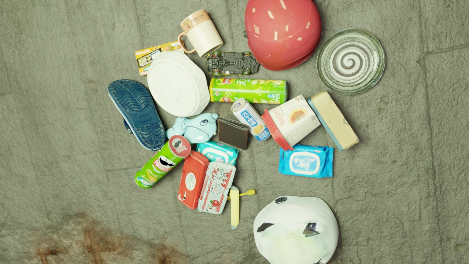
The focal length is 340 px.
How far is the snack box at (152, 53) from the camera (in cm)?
101.4
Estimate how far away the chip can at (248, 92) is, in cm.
96.1
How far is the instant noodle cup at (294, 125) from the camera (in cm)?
92.2
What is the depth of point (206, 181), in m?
0.98
